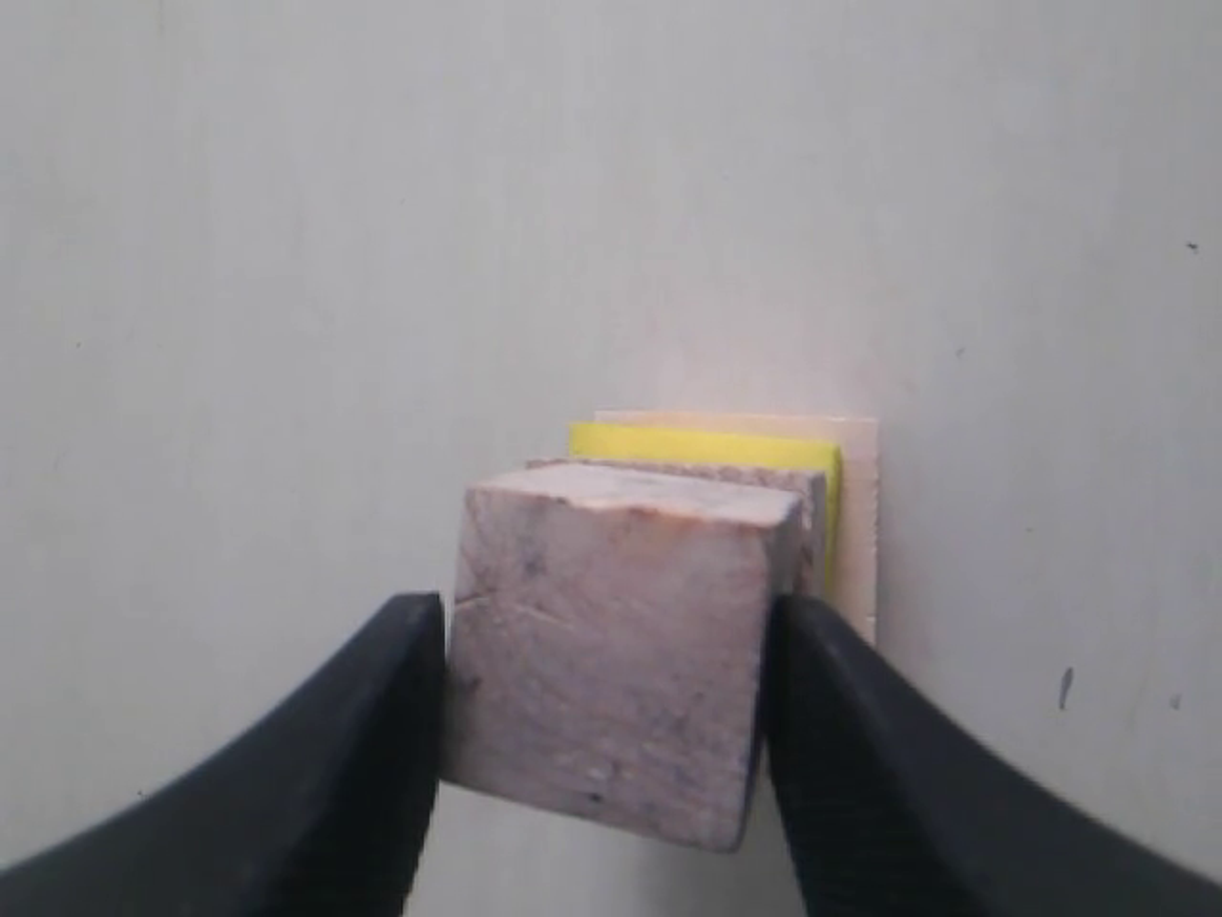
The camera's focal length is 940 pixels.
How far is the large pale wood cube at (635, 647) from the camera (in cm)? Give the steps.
True span: about 3.7 cm
Opposite edges: (456, 610), (760, 673)
Span in pixels = sqrt((760 - 456)^2 + (673 - 610)^2) = 310 px
Distance from the camera = focal length * true span / span in pixels = 940 * 3.7 / 310 = 11.2 cm
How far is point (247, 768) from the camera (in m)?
0.076
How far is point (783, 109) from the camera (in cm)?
34.4
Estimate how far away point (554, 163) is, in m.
0.362
